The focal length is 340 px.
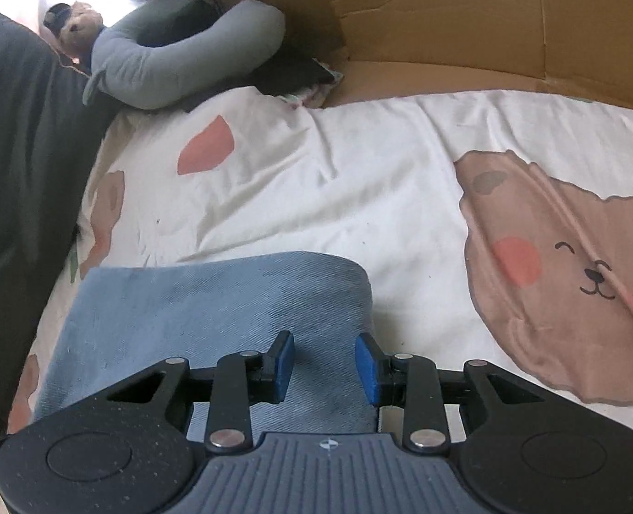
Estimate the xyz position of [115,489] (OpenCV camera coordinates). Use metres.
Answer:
(-0.034, 0.038, 0.040)

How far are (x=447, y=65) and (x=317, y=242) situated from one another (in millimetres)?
331

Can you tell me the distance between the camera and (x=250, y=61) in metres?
0.39

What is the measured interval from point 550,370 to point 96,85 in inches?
22.62

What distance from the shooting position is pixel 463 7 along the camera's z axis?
12.24 inches

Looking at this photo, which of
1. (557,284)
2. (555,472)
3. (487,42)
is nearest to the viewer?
(555,472)

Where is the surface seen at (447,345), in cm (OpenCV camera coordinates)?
(8.1, 5.5, 20.0)

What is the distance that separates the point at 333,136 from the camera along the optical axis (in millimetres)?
342

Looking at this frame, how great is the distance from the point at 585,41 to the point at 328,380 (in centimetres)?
43.0

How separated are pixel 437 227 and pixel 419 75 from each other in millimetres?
280

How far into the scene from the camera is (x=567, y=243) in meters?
0.20

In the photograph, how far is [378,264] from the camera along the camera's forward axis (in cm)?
24.8

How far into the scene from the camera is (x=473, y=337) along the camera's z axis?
0.20m

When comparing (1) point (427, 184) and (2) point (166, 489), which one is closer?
(2) point (166, 489)

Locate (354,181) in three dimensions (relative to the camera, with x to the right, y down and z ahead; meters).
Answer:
(0.033, -0.067, 0.298)

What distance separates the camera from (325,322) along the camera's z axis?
0.16 metres

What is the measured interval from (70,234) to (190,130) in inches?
10.42

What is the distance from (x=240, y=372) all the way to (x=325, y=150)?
28.1 centimetres

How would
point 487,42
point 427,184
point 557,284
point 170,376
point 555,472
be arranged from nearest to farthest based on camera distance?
point 555,472, point 170,376, point 557,284, point 427,184, point 487,42

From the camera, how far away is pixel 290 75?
1.367 ft

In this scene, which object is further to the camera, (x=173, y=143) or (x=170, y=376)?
(x=173, y=143)

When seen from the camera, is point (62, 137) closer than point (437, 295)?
No

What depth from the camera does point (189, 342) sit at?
0.18 m
